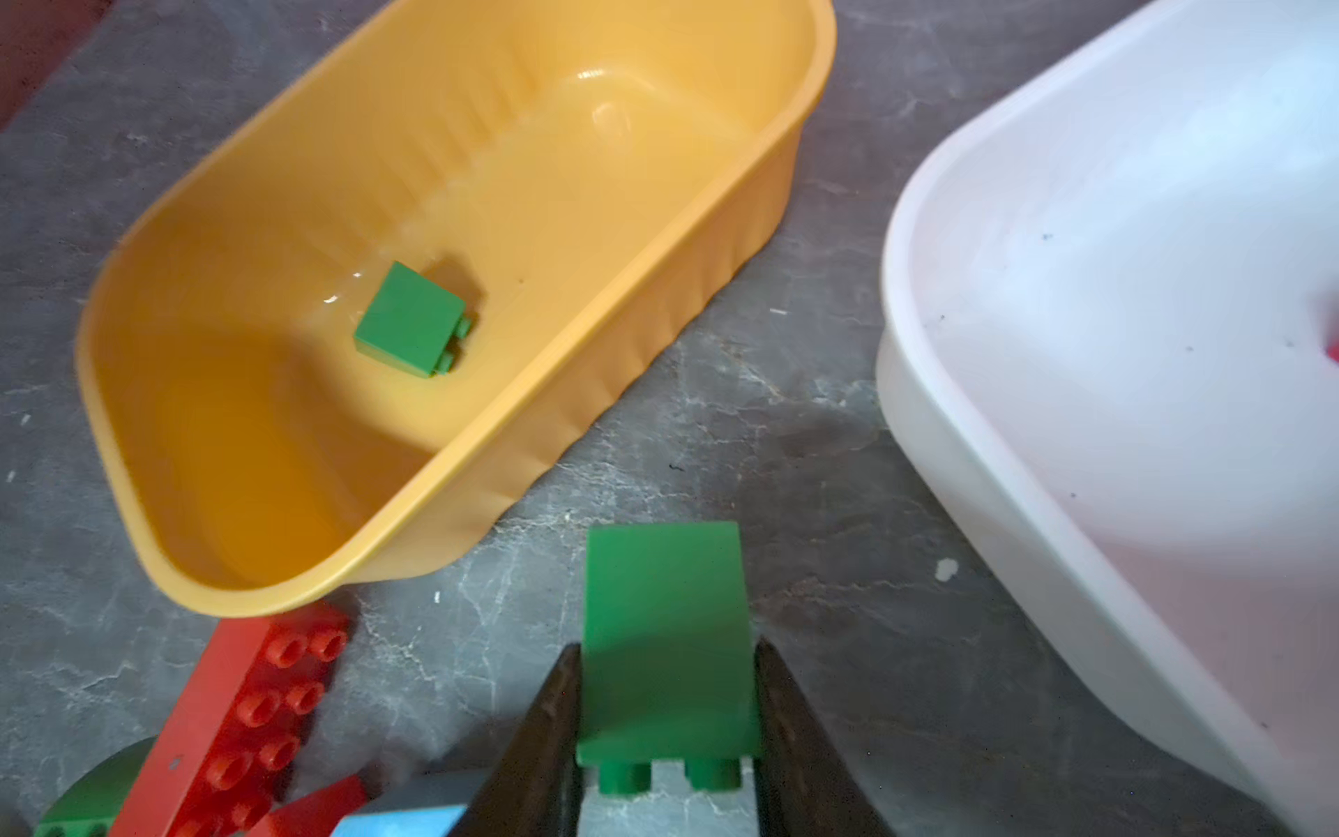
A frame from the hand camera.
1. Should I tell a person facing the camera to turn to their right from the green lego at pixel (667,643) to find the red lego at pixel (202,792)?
yes
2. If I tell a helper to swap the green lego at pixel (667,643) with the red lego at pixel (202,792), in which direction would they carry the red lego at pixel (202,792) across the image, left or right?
right
